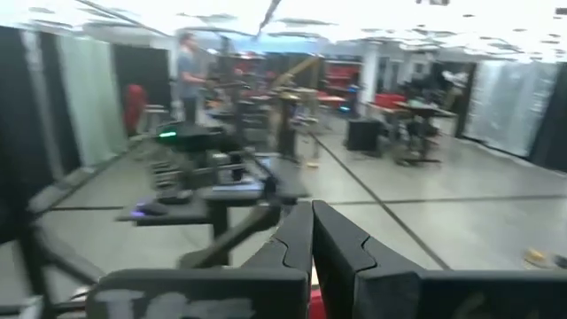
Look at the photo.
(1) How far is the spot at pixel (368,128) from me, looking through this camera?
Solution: 5.374 m
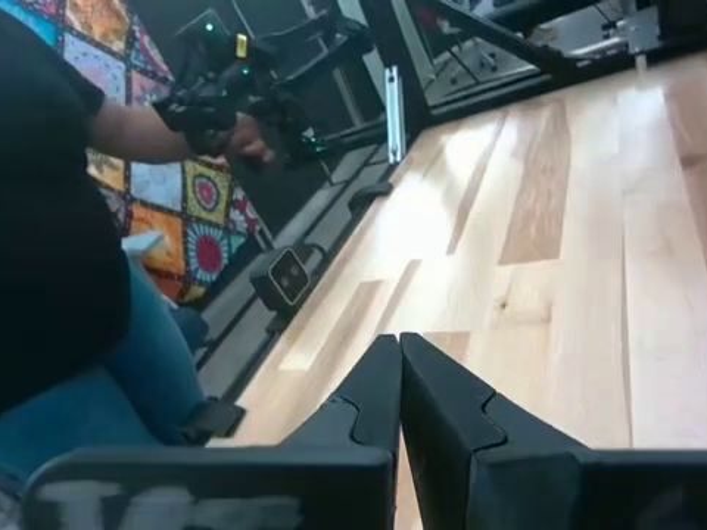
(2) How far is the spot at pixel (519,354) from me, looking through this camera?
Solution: 0.301 m
